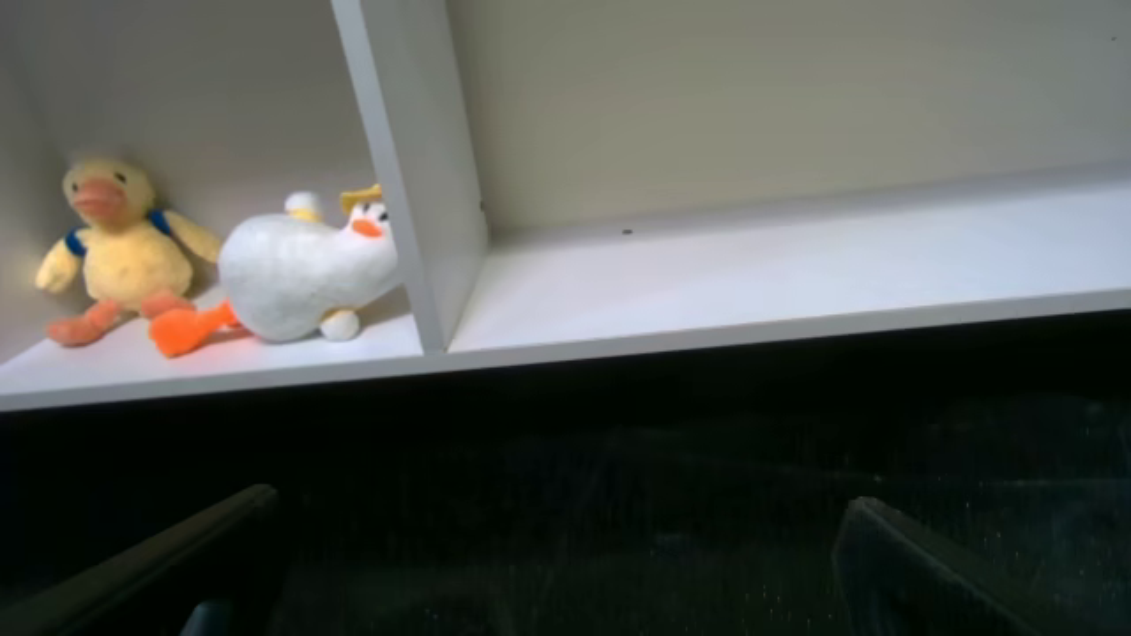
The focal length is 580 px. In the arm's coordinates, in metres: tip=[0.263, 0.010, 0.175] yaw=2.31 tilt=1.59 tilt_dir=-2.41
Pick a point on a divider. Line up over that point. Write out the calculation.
Divider: pixel (416, 177)
Going straight down, the gripper lands: below the picture
Gap right in the picture ≈ -0.081 m
Gap up in the picture ≈ 0.235 m
Picture right, in the arm's axes = (cos(yaw), sin(yaw)) = (cos(2.31), sin(2.31)) = (-0.674, 0.739)
Picture up, in the arm's axes = (-sin(yaw), cos(yaw)) = (-0.739, -0.674)
Move = gap right × picture right + gap up × picture up = -0.081 × (-0.674, 0.739) + 0.235 × (-0.739, -0.674) = (-0.119, -0.218) m
Target = tip + move = (0.263, 0.010) + (-0.119, -0.218) = (0.144, -0.208) m
Length of the move = √((-0.119)² + (-0.218)²) = 0.248 m
Already lined up (within 0.02 m)? 0.248 ≥ 0.02, so no
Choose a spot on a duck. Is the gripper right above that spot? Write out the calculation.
Duck: pixel (115, 249)
Going straight down, the gripper lands: below the picture
Gap right in the picture ≈ -0.317 m
Gap up in the picture ≈ 0.294 m
Picture right, in the arm's axes = (cos(yaw), sin(yaw)) = (cos(2.31), sin(2.31)) = (-0.674, 0.739)
Picture up, in the arm's axes = (-sin(yaw), cos(yaw)) = (-0.739, -0.674)
Move = gap right × picture right + gap up × picture up = -0.317 × (-0.674, 0.739) + 0.294 × (-0.739, -0.674) = (-0.004, -0.432) m
Target = tip + move = (0.263, 0.010) + (-0.004, -0.432) = (0.259, -0.422) m
Length of the move = √((-0.004)² + (-0.432)²) = 0.432 m
Lined up (within 0.02 m)? 0.432 ≥ 0.02, so no
